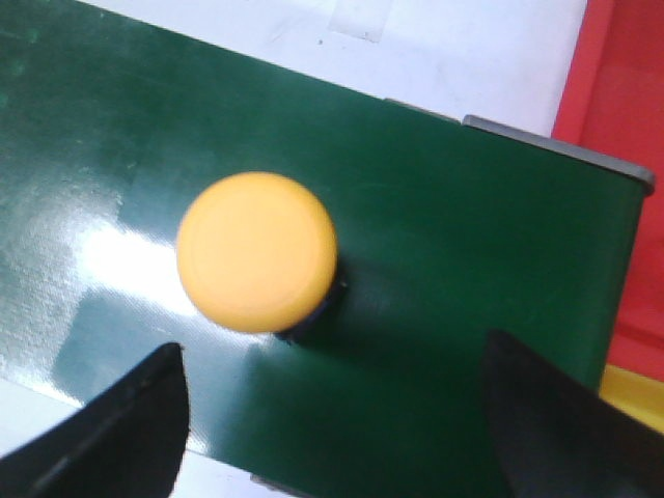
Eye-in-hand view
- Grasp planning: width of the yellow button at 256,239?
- ~3.4 centimeters
